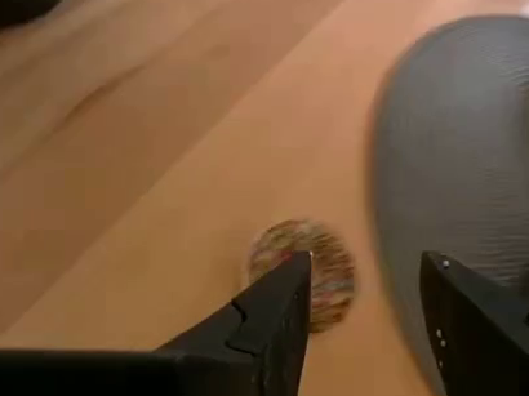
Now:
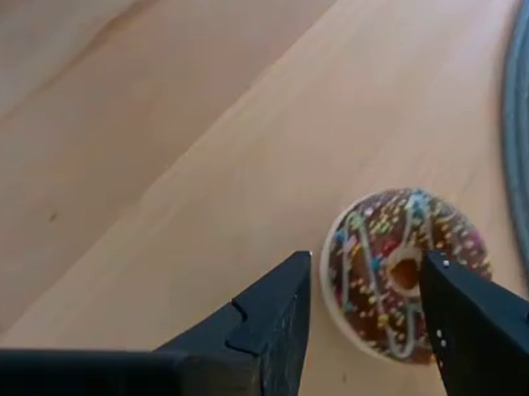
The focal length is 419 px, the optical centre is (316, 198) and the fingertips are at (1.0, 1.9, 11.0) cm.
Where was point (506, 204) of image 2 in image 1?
[370, 220]
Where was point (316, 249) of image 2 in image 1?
[238, 261]
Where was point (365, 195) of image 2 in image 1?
[272, 222]
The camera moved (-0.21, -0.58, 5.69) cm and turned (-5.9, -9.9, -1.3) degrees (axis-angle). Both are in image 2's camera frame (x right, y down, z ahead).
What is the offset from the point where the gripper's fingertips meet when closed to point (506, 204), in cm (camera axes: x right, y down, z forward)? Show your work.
Same point in image 1: (370, 220)
Lens distortion: small
Without the rotation = (370, 220) rotated by (5.9, 9.9, 1.3) degrees = (446, 179)
Disparity in x = 446 - 506 = -60 px
Pixels from centre = 446 - 316 = 130 px
Depth = (focal length × move right - pixels from centre × move ahead) / disparity = (419 × (-0.21) - 130 × 5.69) / (-60) = (-87.99 - 739.7) / (-60) = -827.69 / (-60) = 13.8 cm
Right of the camera = (x - centre x) × depth / focal length = (506 - 316) × 13.8 / 419 = 6.3 cm
Down from the camera = (y - centre y) × depth / focal length = (204 - 198) × 13.8 / 419 = 0.2 cm
Offset = (right, down, depth) - fingertips = (6.3, 0.2, 13.8) - (1.0, 1.9, 11.0) = (5.3, -1.7, 2.8) cm
If I closed now, would that point be between the fingertips? no
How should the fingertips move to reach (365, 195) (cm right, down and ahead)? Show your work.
Same point in image 1: (272, 222)
Lens distortion: small
Without the rotation = (272, 222) rotated by (5.9, 9.9, 1.3) degrees = (345, 179)
Disparity in x = 345 - 365 = -20 px
Pixels from centre = 345 - 316 = 29 px
Depth = (focal length × move right - pixels from centre × move ahead) / disparity = (419 × (-0.21) - 29 × 5.69) / (-20) = (-87.99 - 165.01) / (-20) = -253 / (-20) = 12.7 cm
Right of the camera = (x - centre x) × depth / focal length = (365 - 316) × 12.7 / 419 = 1.5 cm
Down from the camera = (y - centre y) × depth / focal length = (195 - 198) × 12.7 / 419 = -0.1 cm
Offset = (right, down, depth) - fingertips = (1.5, -0.1, 12.7) - (1.0, 1.9, 11.0) = (0.5, -2.0, 1.7) cm
If I closed now, would that point be between the fingertips? no
